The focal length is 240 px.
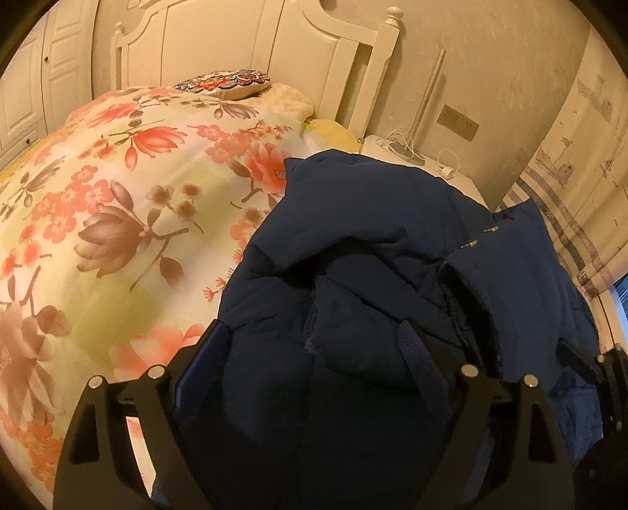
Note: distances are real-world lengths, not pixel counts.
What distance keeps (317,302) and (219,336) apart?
1.92 inches

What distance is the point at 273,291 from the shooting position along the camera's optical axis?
125 millimetres

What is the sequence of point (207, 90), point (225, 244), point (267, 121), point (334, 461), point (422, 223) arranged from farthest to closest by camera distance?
1. point (207, 90)
2. point (267, 121)
3. point (225, 244)
4. point (422, 223)
5. point (334, 461)

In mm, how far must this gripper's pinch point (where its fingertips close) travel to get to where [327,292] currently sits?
24

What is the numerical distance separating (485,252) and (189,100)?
32.6 centimetres

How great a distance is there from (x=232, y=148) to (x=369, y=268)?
0.175 metres

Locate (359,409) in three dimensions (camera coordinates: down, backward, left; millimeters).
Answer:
(74, -101, -22)

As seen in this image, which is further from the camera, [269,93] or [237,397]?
[269,93]

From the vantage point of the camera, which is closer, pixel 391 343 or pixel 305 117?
pixel 391 343

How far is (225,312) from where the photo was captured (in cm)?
11.8

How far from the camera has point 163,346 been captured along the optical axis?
0.372 feet

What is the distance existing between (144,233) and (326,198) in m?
0.116

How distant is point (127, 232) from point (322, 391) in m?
0.145

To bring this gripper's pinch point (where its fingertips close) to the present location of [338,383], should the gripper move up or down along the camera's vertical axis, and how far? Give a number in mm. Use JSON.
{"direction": "down", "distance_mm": 25}

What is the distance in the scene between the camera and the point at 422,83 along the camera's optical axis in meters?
0.655

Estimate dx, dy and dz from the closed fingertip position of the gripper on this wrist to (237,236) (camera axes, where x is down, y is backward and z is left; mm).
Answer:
(-52, -47, 58)

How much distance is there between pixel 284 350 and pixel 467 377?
0.265ft

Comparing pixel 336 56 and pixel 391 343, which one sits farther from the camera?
pixel 336 56

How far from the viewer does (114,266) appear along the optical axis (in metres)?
0.107

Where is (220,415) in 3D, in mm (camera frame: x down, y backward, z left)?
(72, -89, 43)

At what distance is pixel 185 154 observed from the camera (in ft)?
0.559

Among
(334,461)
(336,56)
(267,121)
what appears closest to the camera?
(334,461)

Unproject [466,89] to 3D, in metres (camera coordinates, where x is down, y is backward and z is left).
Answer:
(-0.641, -0.607, -0.575)

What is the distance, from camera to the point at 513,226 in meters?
0.118

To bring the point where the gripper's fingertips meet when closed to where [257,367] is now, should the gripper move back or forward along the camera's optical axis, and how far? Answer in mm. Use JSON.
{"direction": "back", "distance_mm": 29}

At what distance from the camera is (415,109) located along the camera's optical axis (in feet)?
2.418

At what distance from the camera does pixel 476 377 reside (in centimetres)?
6.2
